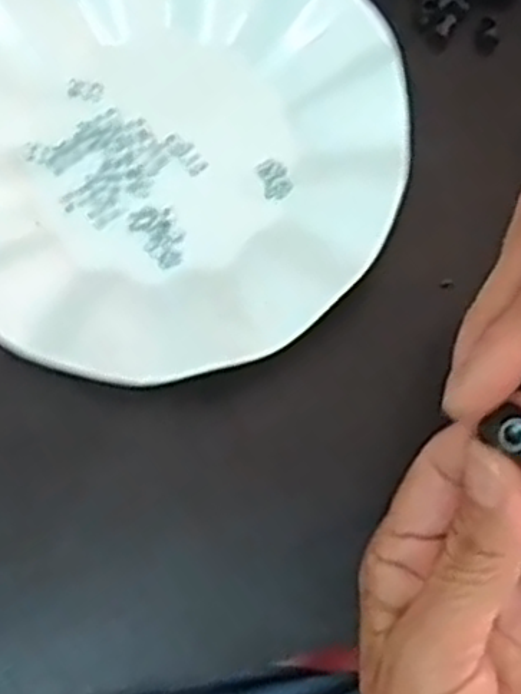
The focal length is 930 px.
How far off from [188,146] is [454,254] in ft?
0.37

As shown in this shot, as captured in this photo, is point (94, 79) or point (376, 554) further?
point (94, 79)

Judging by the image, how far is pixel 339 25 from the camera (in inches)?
14.04

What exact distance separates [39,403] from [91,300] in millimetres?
42

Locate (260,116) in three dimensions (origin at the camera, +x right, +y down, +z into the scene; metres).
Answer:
(0.000, -0.092, 0.364)

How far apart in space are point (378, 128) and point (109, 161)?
0.347 ft

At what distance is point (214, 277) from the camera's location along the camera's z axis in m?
0.35

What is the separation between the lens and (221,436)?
0.34 metres

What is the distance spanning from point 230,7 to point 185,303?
0.12m

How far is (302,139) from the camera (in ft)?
1.18

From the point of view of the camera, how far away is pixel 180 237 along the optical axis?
0.35 meters

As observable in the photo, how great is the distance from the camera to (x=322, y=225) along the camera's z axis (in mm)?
345

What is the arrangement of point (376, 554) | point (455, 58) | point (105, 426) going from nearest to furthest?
point (376, 554) → point (105, 426) → point (455, 58)

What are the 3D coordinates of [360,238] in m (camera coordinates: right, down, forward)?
(0.037, -0.040, 0.337)

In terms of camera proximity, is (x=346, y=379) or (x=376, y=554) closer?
(x=376, y=554)

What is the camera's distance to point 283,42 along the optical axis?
0.36 metres

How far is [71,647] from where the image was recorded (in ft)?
1.06

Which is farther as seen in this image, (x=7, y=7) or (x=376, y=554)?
(x=7, y=7)

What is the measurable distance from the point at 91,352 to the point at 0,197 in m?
0.07

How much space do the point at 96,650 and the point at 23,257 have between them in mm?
143

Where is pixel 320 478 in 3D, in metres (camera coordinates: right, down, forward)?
(0.022, 0.048, 0.342)

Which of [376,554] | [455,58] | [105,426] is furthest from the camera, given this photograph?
[455,58]

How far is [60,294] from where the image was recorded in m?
0.34
